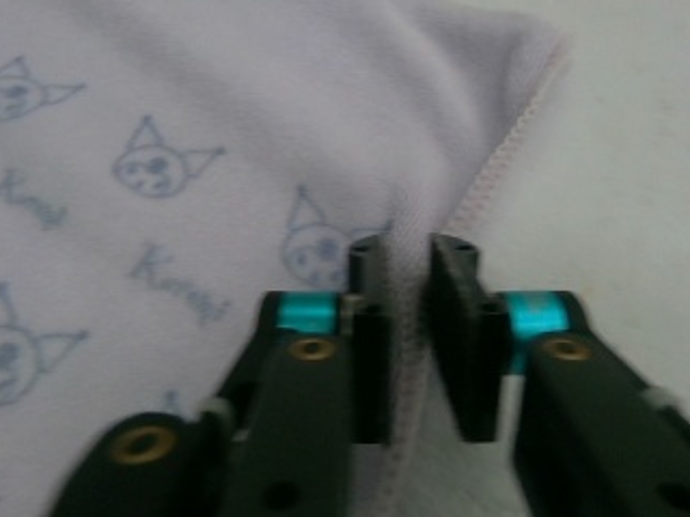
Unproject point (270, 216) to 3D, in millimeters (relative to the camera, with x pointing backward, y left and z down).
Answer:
(-125, 20, -11)

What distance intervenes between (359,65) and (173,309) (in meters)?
0.091

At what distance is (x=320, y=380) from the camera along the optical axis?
6.1 centimetres

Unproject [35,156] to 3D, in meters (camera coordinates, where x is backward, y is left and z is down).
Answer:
(-0.138, 0.090, -0.030)

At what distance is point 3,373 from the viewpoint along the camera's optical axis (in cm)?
11.2

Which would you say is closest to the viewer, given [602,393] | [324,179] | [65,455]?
[602,393]

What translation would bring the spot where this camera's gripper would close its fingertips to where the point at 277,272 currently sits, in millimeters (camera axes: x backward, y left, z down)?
(-6, 29, -3)

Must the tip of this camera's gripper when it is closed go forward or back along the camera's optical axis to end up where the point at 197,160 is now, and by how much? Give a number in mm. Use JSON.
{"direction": "forward", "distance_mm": 22}

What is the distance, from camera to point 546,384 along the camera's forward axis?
0.199 feet

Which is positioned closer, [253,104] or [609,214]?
[609,214]

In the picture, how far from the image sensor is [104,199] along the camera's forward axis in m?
0.130

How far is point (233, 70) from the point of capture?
0.147 metres

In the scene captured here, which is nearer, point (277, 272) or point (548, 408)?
point (548, 408)

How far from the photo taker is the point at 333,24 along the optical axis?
0.153 metres

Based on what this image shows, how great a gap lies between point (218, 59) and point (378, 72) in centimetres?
5.1

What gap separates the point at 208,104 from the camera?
14.2 centimetres

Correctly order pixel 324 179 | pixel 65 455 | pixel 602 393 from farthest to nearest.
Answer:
pixel 324 179 → pixel 65 455 → pixel 602 393

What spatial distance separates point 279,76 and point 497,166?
0.236ft

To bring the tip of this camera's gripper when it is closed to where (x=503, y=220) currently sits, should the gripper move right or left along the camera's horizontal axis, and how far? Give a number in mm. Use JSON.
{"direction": "right", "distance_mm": 28}

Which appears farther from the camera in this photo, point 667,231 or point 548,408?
point 667,231

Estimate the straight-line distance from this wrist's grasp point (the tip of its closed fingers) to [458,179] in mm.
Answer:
30

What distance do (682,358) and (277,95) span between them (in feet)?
0.416

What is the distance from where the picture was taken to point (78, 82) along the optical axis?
0.149 m

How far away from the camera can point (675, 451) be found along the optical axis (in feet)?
0.161

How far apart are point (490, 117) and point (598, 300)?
5.9 cm

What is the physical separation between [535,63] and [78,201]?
0.140 m

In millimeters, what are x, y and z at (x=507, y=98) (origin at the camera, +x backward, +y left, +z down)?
(-137, -48, -47)
